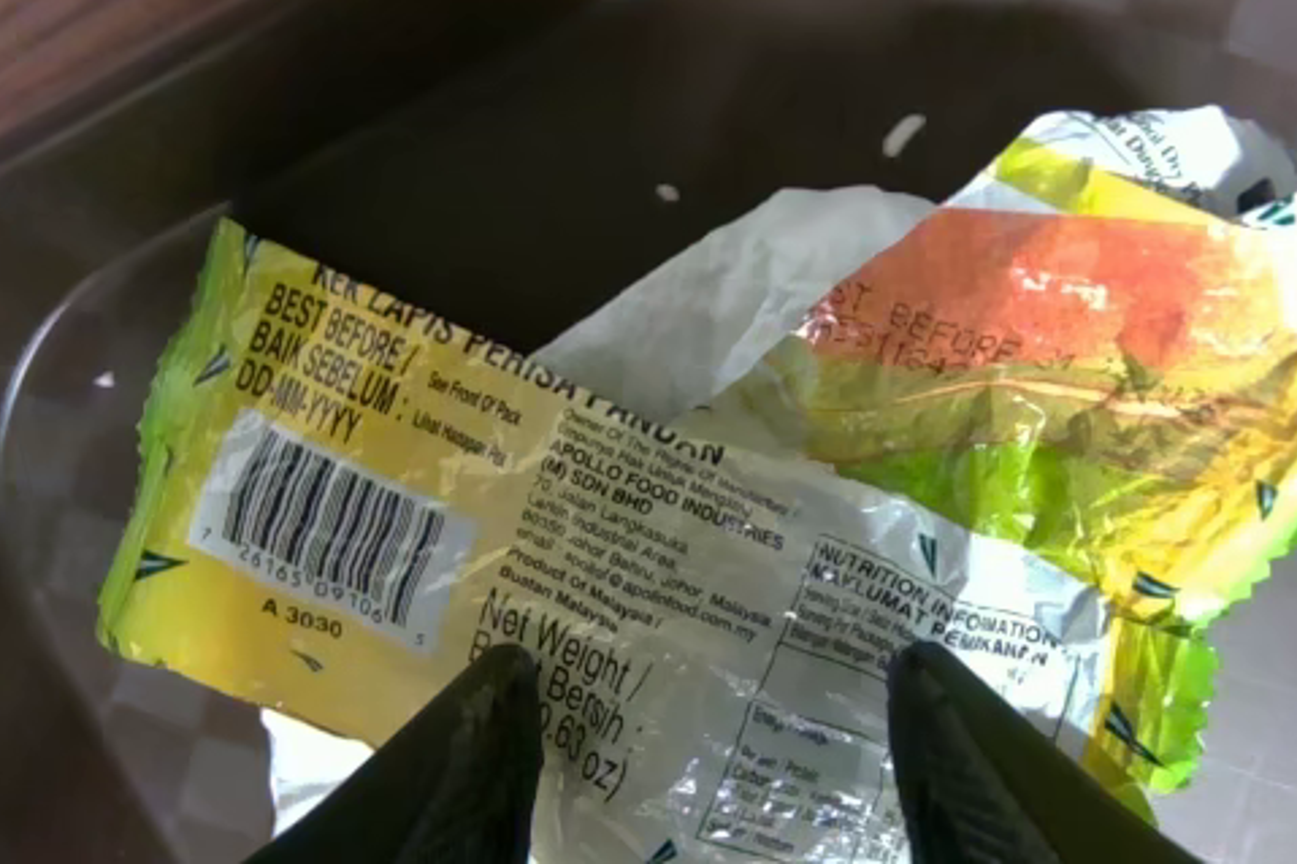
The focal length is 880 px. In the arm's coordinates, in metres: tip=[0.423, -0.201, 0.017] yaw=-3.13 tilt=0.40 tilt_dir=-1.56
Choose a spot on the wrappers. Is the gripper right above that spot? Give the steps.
Wrappers: pixel (737, 513)
Going straight down, the gripper lands at: (708, 688)
Gap right in the picture ≈ 0.002 m
Gap up in the picture ≈ 0.021 m
Picture right, in the arm's axes = (cos(yaw), sin(yaw)) = (cos(-3.13), sin(-3.13)) = (-1.000, -0.012)
Picture up, in the arm's axes = (-sin(yaw), cos(yaw)) = (0.012, -1.000)
Move = gap right · picture right + gap up · picture up = 0.002 · (-1.000, -0.012) + 0.021 · (0.012, -1.000) = (-0.002, -0.021) m
New position = tip + move = (0.423, -0.201) + (-0.002, -0.021) = (0.421, -0.222) m
Length of the move = √((-0.002)² + (-0.021)²) = 0.021 m
Lined up (within 0.02 m)? 0.021 ≥ 0.02, so no
